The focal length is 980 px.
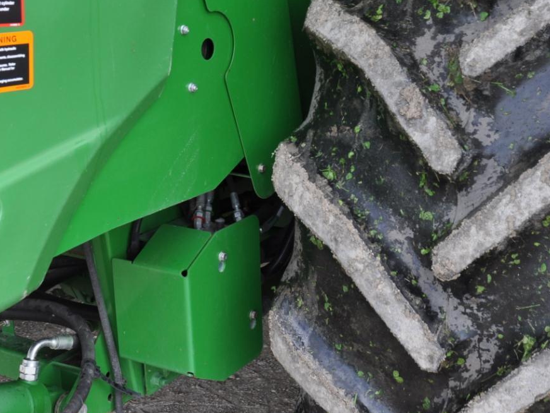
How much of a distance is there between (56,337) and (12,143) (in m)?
0.62

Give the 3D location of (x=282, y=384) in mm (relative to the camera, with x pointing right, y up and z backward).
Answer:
(21, -450, -2525)

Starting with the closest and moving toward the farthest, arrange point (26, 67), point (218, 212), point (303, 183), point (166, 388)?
1. point (26, 67)
2. point (303, 183)
3. point (218, 212)
4. point (166, 388)

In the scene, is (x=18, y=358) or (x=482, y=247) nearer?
(x=482, y=247)

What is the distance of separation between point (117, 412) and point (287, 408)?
2.62 ft

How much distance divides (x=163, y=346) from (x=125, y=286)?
0.11m

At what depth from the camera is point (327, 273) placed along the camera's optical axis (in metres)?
1.38

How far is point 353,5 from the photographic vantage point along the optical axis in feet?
4.39

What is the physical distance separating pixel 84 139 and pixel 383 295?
1.38 feet

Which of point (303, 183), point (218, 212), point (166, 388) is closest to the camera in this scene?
point (303, 183)

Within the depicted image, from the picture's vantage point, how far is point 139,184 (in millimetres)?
1344

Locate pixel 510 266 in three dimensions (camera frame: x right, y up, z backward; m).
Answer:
(0.30, -0.08, -1.21)

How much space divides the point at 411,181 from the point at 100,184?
399 millimetres

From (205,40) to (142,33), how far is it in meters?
0.14

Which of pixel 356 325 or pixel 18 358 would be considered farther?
pixel 18 358

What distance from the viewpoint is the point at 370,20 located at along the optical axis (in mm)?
1303

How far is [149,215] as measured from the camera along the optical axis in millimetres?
1553

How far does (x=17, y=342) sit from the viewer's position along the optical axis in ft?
5.80

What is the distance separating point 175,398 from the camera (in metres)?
2.50

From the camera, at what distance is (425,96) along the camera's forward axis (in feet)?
4.01

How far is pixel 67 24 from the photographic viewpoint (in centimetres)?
117

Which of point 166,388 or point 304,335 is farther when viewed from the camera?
point 166,388

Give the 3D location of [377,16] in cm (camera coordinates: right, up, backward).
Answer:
(14, 26, -130)
